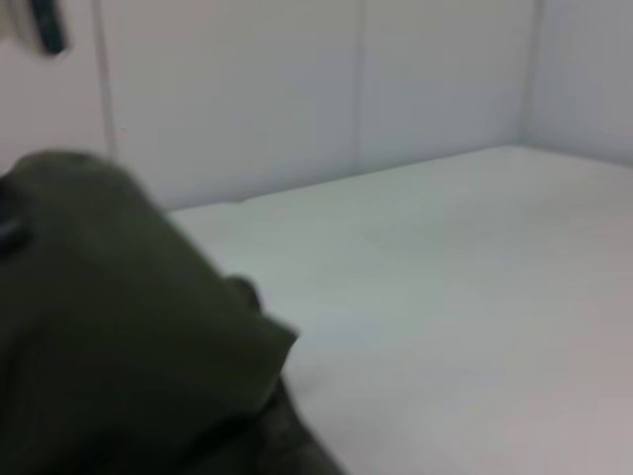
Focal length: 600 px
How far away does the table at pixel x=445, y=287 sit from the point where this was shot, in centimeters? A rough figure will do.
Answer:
56 cm
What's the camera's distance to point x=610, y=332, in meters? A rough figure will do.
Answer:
0.48 m
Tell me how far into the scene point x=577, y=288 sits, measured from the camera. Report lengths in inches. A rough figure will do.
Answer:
22 in
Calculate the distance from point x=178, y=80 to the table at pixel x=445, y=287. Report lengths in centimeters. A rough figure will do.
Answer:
45 cm
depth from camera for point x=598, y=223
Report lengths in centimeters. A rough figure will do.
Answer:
73 cm
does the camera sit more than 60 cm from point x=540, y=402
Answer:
nope
